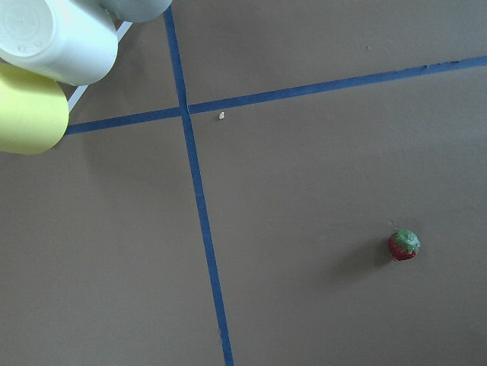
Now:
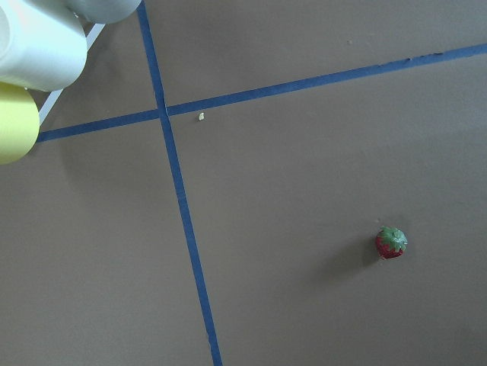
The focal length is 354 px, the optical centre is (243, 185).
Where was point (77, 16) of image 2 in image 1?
[108, 13]
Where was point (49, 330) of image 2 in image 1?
[64, 320]
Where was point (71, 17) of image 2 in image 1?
[104, 15]
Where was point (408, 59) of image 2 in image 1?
[425, 66]
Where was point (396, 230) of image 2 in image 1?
[409, 233]
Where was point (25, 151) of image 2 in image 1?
[53, 143]
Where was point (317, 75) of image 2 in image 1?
[336, 79]
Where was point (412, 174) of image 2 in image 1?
[425, 179]
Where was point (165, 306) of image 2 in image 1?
[179, 300]
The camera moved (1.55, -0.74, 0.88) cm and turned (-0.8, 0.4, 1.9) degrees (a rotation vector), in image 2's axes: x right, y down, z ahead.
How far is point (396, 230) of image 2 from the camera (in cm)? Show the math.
Match in image 1: (409, 233)
Lens distortion: small
Corrected for the turn = (409, 233) rotated by (0.8, -0.4, -1.9) degrees = (407, 222)
Disparity in x = 407 − 396 = 11 px
Pixels from centre = 407 − 243 = 164 px
Depth = (focal length × move right − pixels from centre × move ahead) / disparity = (354 × 1.55 − 164 × 0.88) / 11 = (548.7 − 144.32) / 11 = 404.38 / 11 = 36.8 cm
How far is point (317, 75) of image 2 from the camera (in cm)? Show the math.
Match in image 1: (336, 79)
Lens distortion: small
Corrected for the turn = (336, 79) rotated by (0.8, -0.4, -1.9) degrees = (330, 71)
Disparity in x = 330 − 317 = 13 px
Pixels from centre = 330 − 243 = 87 px
Depth = (focal length × move right − pixels from centre × move ahead) / disparity = (354 × 1.55 − 87 × 0.88) / 13 = (548.7 − 76.56) / 13 = 472.14 / 13 = 36.3 cm
